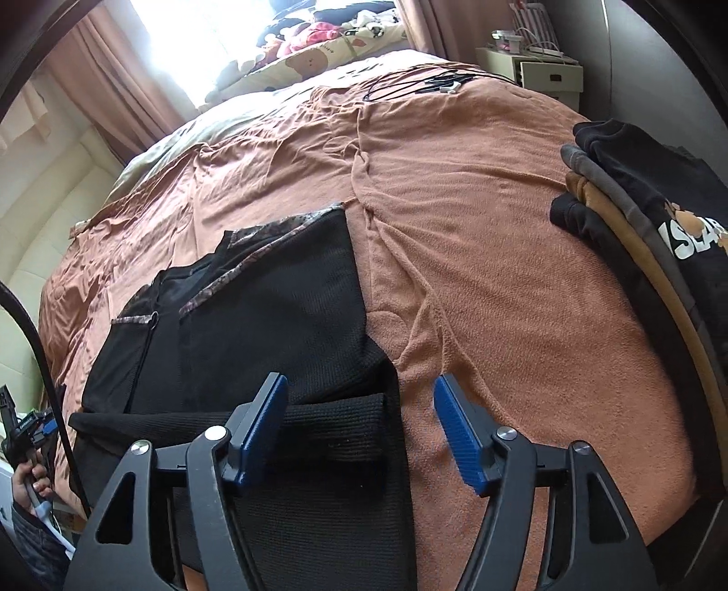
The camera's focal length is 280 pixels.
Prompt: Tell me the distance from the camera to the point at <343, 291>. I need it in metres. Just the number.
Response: 0.234

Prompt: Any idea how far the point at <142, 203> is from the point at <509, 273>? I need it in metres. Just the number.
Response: 1.154

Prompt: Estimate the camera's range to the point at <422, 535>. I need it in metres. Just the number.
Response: 0.127

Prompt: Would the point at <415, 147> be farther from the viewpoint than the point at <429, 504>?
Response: Yes.

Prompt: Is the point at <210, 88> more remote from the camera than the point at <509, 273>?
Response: Yes.

